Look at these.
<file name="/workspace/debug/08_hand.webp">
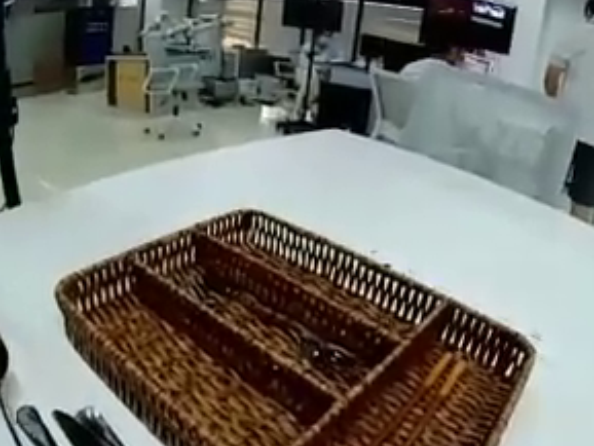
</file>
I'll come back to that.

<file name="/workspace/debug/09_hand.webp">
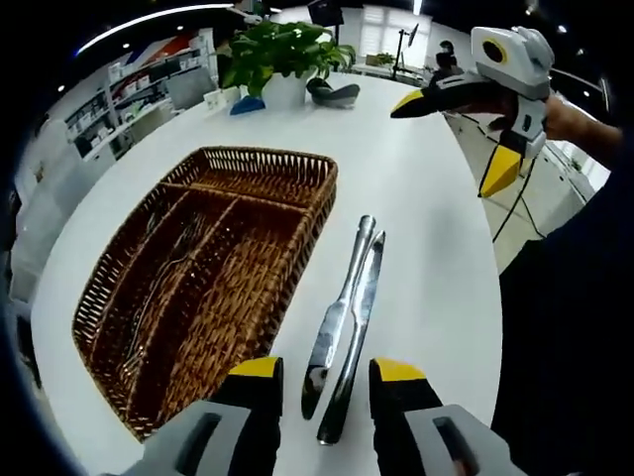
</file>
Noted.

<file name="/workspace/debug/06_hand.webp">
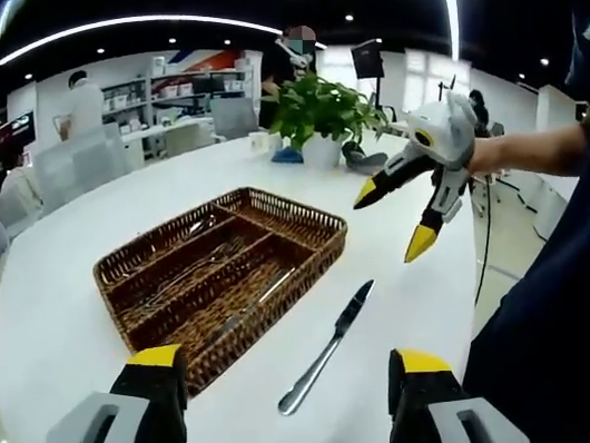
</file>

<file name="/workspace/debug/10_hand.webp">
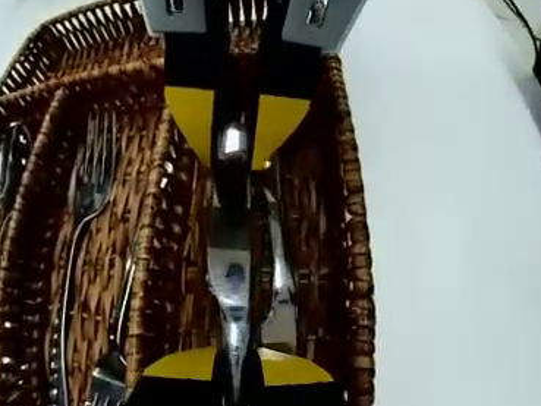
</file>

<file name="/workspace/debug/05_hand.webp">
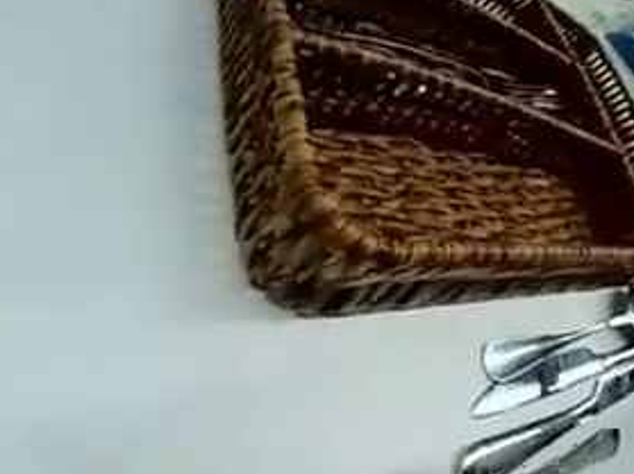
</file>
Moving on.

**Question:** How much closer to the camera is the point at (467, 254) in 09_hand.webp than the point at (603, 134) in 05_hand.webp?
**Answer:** 56 mm

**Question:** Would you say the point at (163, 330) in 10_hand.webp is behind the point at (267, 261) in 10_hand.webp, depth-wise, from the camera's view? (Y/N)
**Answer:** N

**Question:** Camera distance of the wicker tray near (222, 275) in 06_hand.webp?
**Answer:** 286 mm

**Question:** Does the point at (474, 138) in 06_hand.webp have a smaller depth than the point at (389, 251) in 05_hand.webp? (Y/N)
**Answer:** N

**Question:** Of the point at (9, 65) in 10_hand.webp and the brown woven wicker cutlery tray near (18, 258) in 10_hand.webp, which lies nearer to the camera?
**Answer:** the brown woven wicker cutlery tray near (18, 258) in 10_hand.webp

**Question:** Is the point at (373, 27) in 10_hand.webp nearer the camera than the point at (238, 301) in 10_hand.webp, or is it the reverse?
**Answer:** the point at (238, 301) in 10_hand.webp

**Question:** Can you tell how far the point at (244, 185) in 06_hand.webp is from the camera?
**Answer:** 634 mm

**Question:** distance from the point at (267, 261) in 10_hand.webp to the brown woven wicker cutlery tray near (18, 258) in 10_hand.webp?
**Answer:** 132 mm

